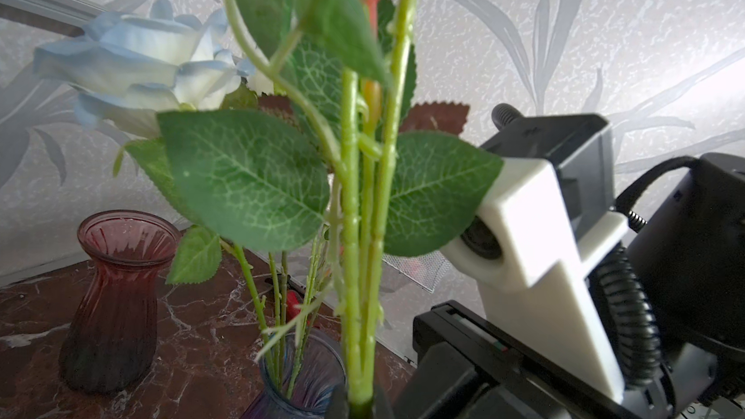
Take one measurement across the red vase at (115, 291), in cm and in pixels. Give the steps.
Actual size ≈ 22.2 cm
Endpoints: (93, 392), (134, 211)
Size in pixels = √((134 - 93)² + (392 - 211)²) = 186 px
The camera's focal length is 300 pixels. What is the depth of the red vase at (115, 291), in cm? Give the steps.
Depth = focal length × actual size / size in pixels = 300 × 22.2 / 186 = 35.8 cm
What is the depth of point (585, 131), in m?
0.081
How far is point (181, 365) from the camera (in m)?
0.481
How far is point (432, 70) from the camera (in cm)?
64.7
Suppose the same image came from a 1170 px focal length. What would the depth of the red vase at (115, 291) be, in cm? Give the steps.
Depth = focal length × actual size / size in pixels = 1170 × 22.2 / 186 = 139.6 cm
